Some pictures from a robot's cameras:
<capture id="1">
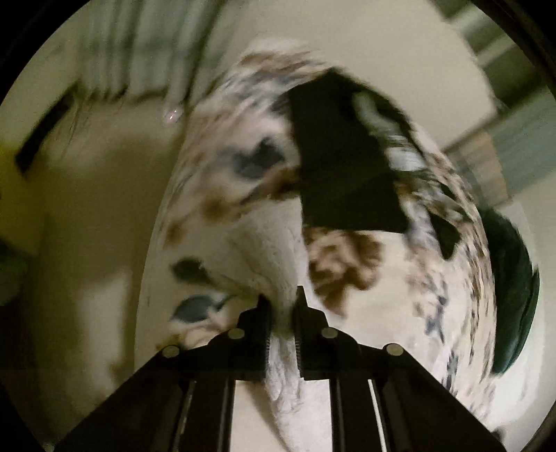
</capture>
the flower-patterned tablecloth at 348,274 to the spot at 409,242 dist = 11 centimeters
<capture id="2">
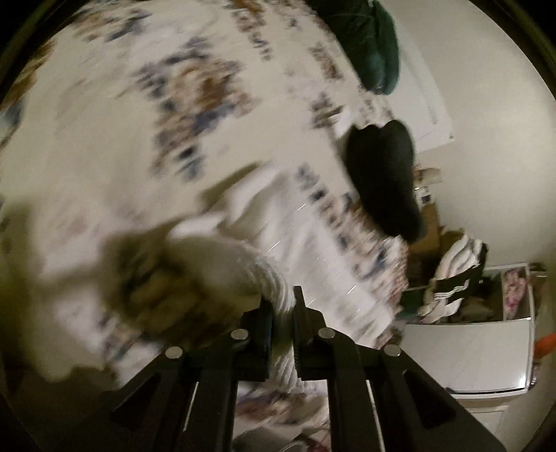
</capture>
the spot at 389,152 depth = 44 centimeters
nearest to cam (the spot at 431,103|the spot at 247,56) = The spot at 247,56
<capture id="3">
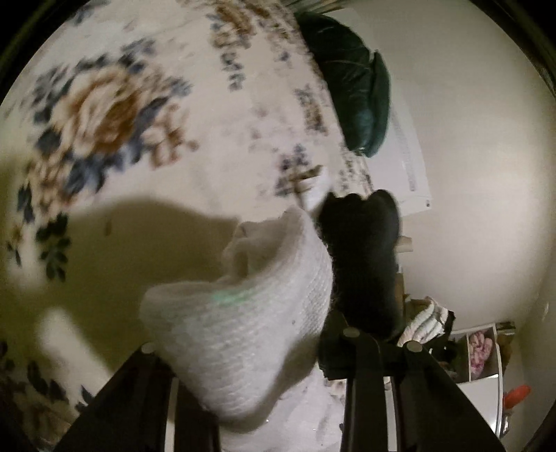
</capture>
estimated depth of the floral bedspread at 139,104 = 15 centimeters
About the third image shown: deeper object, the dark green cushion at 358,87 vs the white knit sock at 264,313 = The dark green cushion
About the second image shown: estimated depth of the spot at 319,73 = 51 centimeters
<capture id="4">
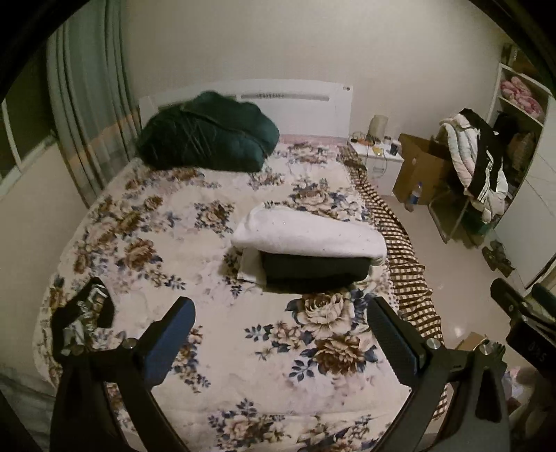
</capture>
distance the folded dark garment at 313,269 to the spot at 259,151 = 85 centimeters
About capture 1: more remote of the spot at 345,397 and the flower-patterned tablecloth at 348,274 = The flower-patterned tablecloth at 348,274
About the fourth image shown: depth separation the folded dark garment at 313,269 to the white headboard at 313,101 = 81 centimeters
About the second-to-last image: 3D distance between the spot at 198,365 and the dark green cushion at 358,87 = 114 centimeters
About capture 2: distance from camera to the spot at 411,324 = 220 centimeters
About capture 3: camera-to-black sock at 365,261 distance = 36 centimeters
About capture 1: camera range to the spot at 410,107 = 67 centimeters
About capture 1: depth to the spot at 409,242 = 22 centimeters
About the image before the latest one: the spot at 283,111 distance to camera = 40 centimeters
